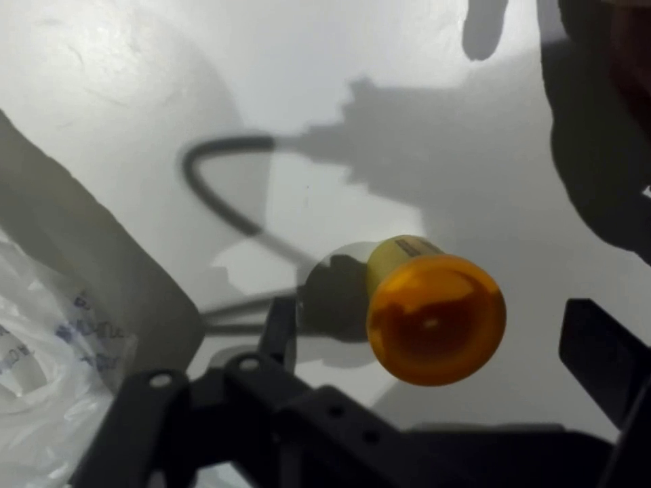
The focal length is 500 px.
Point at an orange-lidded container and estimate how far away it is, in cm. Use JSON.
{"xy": [435, 320], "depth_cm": 17.8}
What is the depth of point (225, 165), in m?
0.209
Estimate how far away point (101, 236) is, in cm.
21.3
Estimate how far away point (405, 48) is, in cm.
20.1
